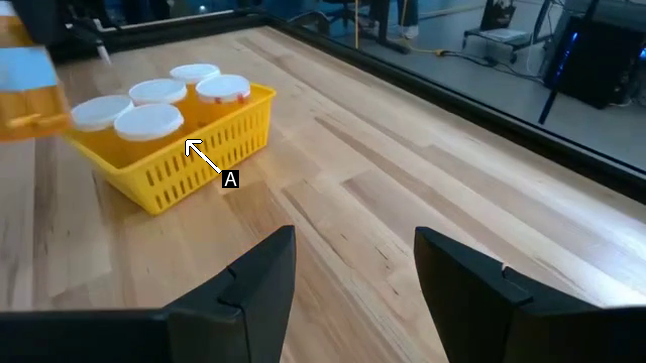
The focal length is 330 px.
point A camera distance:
23.7 centimeters
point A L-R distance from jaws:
left: 11.4 centimeters
